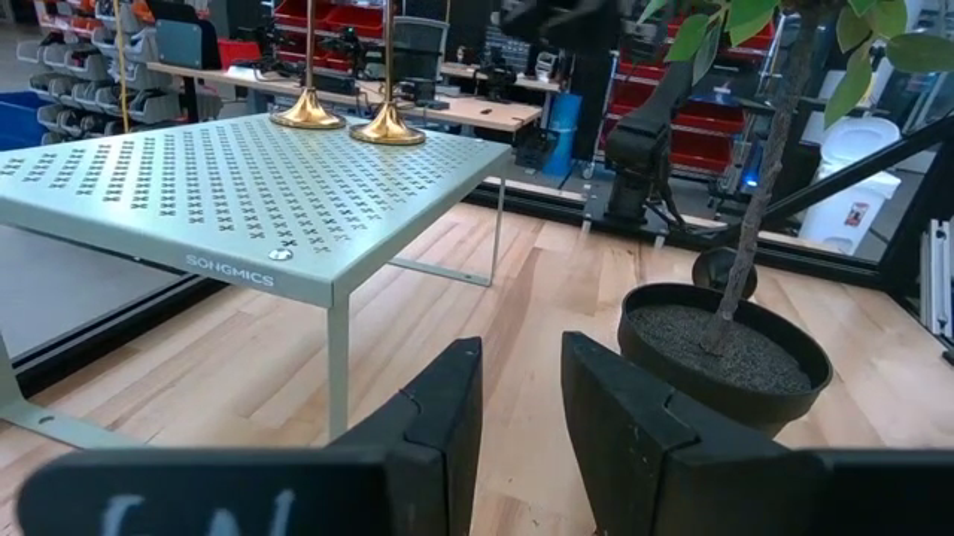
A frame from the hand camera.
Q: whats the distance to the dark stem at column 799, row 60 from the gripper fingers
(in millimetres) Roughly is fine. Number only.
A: 223
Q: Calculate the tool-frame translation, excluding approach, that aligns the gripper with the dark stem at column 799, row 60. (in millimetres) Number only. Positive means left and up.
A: [-143, 73]
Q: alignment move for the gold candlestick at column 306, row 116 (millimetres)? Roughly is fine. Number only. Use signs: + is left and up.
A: [165, 40]
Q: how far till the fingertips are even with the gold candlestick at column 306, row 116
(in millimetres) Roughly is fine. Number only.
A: 345
